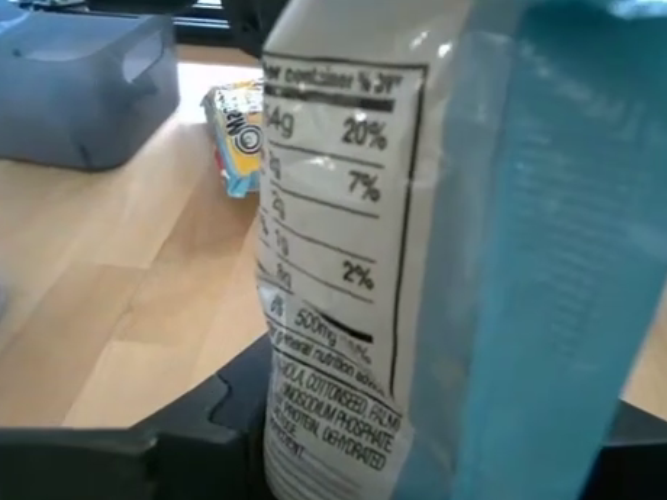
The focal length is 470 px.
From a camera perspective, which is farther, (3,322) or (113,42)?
(113,42)

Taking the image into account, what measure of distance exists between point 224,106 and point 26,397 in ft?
0.716

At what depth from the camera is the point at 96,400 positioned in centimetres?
21.2

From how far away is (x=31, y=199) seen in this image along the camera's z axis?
0.313 m

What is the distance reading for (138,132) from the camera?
343 mm

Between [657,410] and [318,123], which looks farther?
[657,410]

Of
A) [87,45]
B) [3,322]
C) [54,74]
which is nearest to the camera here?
[3,322]

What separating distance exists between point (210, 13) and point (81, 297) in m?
0.365

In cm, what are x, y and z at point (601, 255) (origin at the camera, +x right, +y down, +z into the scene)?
(2.5, 0.1, 4.4)

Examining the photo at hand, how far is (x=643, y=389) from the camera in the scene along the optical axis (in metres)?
0.223

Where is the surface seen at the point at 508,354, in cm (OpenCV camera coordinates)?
(1.8, 1.0, 4.7)

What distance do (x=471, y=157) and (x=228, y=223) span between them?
0.270 meters

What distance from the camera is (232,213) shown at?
1.008 ft

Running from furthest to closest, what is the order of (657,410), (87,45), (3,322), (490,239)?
(87,45)
(3,322)
(657,410)
(490,239)

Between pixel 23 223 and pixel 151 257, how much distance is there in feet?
0.305

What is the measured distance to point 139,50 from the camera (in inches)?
12.70

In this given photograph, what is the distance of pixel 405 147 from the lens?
45 mm

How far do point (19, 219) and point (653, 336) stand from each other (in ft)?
1.243

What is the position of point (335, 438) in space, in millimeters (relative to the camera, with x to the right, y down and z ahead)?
(0, 23, 58)

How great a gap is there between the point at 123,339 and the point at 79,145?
154mm

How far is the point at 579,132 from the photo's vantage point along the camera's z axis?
0.135 ft

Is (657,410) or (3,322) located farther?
(3,322)

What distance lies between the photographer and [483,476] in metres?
0.051
